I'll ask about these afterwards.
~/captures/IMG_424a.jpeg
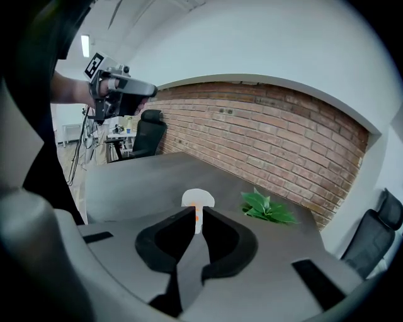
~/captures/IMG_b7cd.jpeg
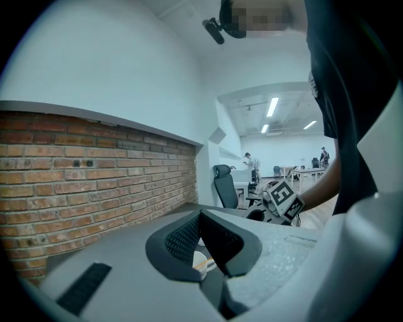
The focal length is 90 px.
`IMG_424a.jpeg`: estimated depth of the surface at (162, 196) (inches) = 14.1
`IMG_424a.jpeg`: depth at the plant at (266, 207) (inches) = 9.1
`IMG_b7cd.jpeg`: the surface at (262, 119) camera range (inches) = 154.5
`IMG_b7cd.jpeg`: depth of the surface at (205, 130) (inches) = 46.4
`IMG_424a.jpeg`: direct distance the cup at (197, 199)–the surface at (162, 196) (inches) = 6.3
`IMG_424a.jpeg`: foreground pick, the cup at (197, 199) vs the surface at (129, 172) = cup at (197, 199)
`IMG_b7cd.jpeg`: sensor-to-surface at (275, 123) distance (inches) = 171.6
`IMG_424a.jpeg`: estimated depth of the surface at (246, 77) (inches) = 17.1
